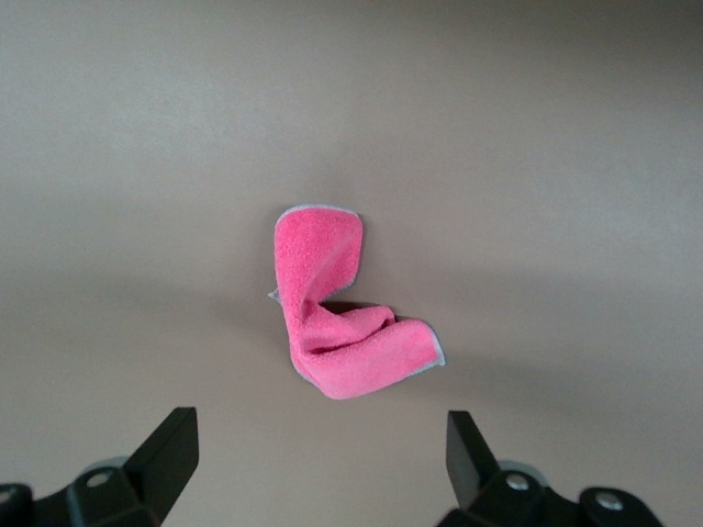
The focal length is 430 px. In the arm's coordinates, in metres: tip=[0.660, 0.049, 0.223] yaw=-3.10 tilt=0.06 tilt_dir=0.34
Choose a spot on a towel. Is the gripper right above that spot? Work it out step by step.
Towel: at (353, 354)
Going straight down, the gripper lands at: (351, 312)
Gap right in the image ≈ 0.002 m
Gap up in the image ≈ -0.026 m
Image right, in the arm's axes = (cos(yaw), sin(yaw)) = (cos(-3.10), sin(-3.10)) = (-0.999, -0.042)
Image up, in the arm's axes = (-sin(yaw), cos(yaw)) = (0.042, -0.999)
Move = gap right × image right + gap up × image up = 0.002 × (-0.999, -0.042) + (-0.026) × (0.042, -0.999) = (-0.003, 0.026) m
New position = tip + move = (0.660, 0.049) + (-0.003, 0.026) = (0.657, 0.075) m
Length of the move = √((-0.003)² + 0.026²) = 0.026 m
Lined up (within 0.02 m)? 0.026 ≥ 0.02, so no
